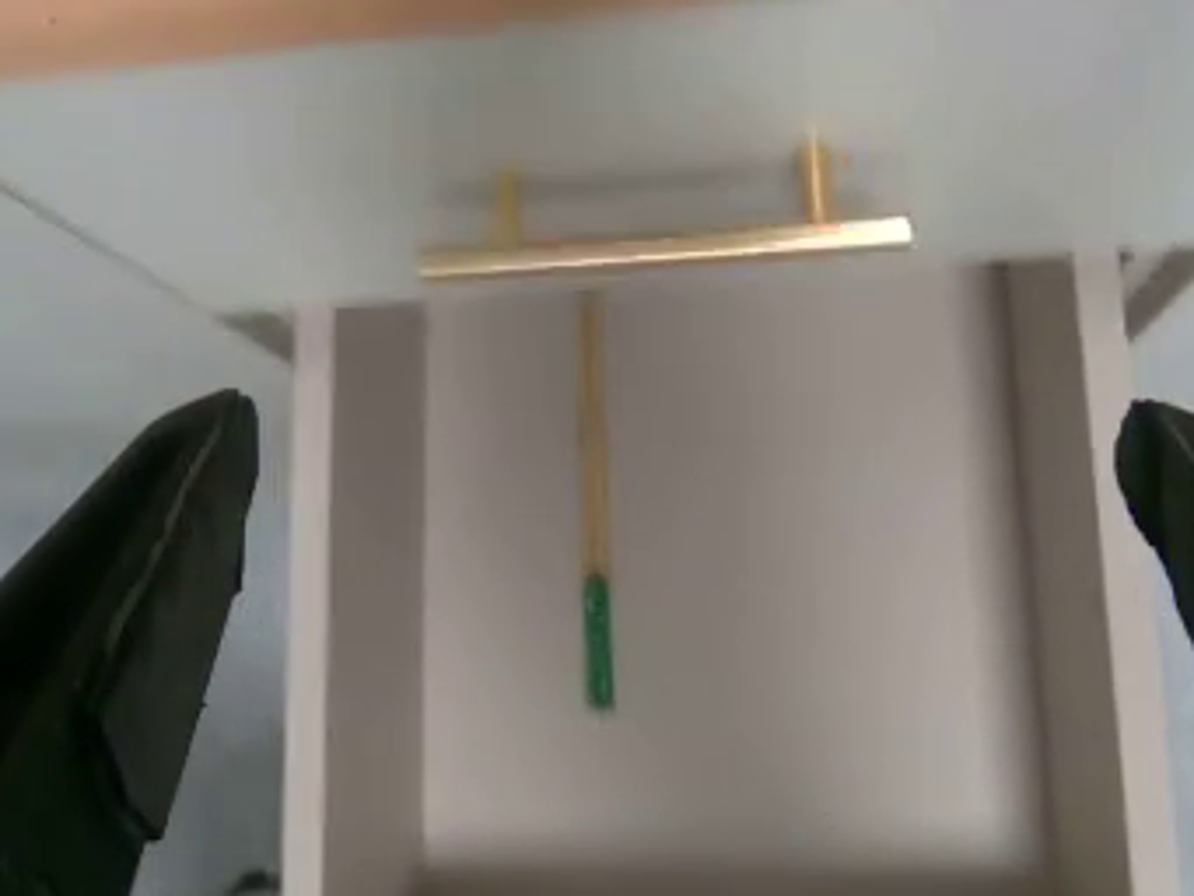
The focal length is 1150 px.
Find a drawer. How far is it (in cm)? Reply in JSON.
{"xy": [814, 862], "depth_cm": 57.9}
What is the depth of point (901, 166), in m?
0.372
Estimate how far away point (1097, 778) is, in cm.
48.9
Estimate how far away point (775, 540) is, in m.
0.606
